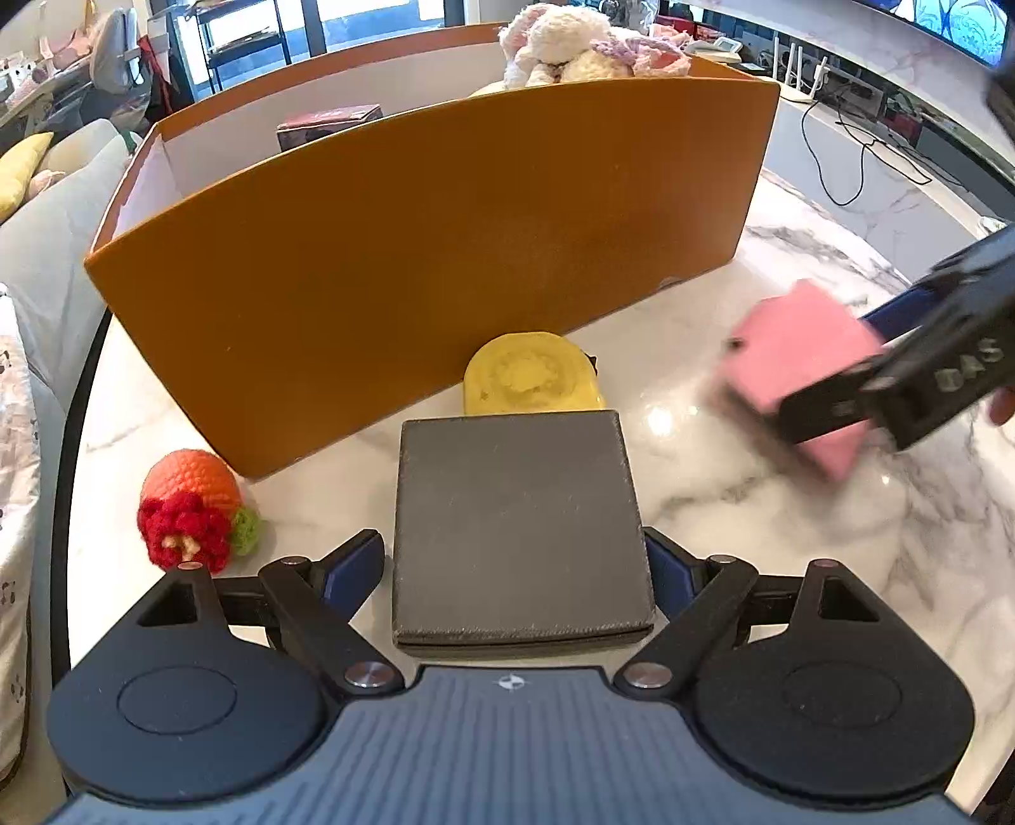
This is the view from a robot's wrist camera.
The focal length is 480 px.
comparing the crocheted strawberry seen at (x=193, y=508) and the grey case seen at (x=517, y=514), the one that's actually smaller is the crocheted strawberry.
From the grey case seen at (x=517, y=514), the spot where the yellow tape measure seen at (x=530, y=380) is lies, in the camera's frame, 5 millimetres to the right, 39 millimetres up and 48 millimetres forward.
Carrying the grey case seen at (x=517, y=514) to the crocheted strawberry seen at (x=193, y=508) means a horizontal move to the left in the frame.
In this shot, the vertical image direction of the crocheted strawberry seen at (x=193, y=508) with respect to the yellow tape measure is down.
